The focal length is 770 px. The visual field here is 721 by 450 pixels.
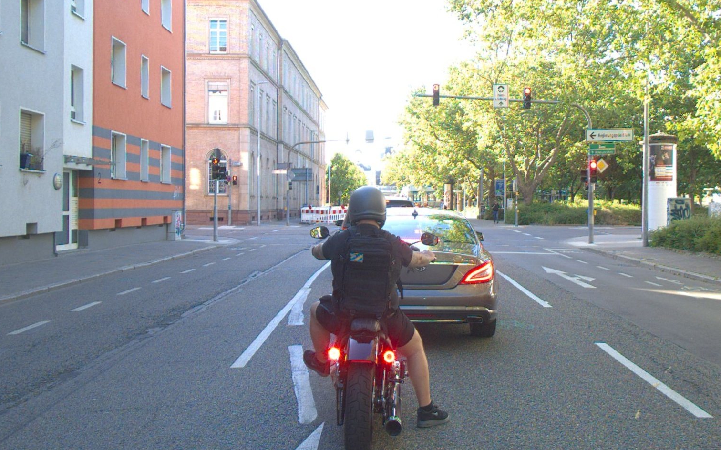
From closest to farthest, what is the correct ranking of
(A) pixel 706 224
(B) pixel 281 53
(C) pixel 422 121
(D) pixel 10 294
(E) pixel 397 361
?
(E) pixel 397 361 → (D) pixel 10 294 → (A) pixel 706 224 → (B) pixel 281 53 → (C) pixel 422 121

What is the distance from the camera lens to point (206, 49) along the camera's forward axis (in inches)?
1910

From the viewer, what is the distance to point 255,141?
5122 centimetres

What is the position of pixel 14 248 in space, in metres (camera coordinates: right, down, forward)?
(-7.86, 0.50, 18.03)

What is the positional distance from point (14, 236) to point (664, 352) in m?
15.0

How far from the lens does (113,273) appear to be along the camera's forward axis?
17.3 m

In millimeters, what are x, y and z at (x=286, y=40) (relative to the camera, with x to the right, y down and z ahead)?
(-5799, -13742, 60240)

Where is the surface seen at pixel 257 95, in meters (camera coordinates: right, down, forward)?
(-6.88, -8.25, 51.67)

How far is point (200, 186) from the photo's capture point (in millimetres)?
48738

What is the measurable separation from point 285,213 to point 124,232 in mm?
37404

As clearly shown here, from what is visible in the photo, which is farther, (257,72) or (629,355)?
(257,72)

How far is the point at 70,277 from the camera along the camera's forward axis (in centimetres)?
1572

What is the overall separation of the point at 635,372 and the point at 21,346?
6.47 metres

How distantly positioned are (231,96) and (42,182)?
1192 inches

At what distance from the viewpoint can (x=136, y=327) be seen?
9993 millimetres

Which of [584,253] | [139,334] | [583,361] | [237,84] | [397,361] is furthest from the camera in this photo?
[237,84]

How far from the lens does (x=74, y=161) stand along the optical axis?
2097 cm

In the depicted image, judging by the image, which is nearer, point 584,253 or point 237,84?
point 584,253

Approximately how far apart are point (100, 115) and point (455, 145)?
50.4 metres

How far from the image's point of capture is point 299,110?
72.1m

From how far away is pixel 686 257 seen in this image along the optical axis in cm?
2093

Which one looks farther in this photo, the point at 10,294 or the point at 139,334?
the point at 10,294

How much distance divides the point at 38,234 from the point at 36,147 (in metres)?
2.01
